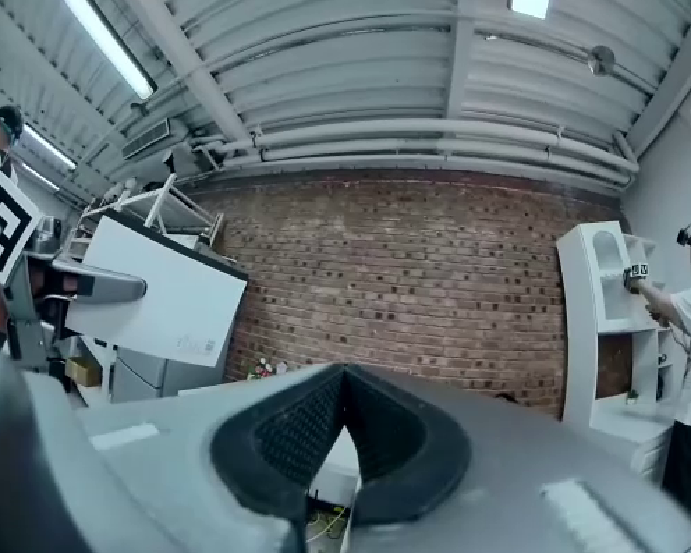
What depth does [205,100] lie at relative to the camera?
127.0cm

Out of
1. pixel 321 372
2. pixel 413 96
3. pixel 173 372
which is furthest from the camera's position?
pixel 413 96

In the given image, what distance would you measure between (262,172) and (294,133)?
2.342 ft

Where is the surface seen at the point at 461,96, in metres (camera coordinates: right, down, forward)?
(0.786, -1.185, 1.015)

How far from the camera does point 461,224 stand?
1.331m

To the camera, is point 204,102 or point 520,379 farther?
point 204,102

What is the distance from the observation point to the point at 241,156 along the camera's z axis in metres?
1.630

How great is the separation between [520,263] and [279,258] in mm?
1711

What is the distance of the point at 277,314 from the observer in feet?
4.658

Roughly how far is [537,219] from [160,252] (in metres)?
1.966

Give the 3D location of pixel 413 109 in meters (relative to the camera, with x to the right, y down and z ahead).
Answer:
(0.548, -1.329, 1.350)

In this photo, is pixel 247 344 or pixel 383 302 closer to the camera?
pixel 383 302

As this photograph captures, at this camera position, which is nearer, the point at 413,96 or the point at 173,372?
the point at 173,372

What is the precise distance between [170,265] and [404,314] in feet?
3.993

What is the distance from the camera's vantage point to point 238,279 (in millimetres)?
264

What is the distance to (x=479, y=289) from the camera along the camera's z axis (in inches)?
46.93

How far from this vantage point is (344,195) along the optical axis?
5.232 ft

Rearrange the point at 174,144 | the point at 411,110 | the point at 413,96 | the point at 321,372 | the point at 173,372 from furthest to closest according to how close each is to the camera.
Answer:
the point at 174,144 → the point at 411,110 → the point at 413,96 → the point at 173,372 → the point at 321,372

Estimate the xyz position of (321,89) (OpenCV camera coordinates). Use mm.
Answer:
(-192, -1465, 1296)

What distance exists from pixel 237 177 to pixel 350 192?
1.316 meters

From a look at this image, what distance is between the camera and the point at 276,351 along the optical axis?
1345 millimetres

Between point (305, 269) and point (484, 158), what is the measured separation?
1582 mm

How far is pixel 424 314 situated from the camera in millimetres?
1229
